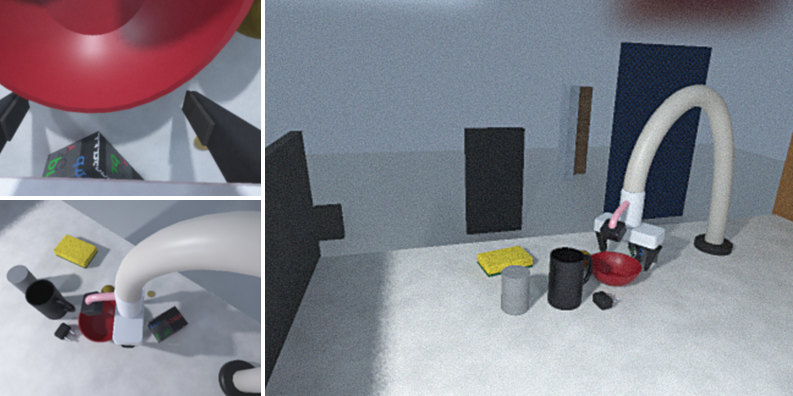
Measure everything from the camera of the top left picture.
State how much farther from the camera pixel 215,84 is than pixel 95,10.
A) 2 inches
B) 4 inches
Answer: A) 2 inches
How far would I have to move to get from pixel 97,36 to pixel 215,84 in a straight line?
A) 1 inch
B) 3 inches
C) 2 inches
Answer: B) 3 inches
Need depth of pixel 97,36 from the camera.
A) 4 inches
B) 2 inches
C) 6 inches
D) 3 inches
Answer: A) 4 inches
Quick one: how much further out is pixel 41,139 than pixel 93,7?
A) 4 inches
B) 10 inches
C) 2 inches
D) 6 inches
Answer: C) 2 inches
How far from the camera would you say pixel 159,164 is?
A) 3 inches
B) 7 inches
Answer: B) 7 inches
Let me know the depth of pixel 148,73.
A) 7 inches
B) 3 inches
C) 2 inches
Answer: B) 3 inches
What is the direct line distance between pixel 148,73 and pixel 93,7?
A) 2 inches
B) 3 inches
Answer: A) 2 inches
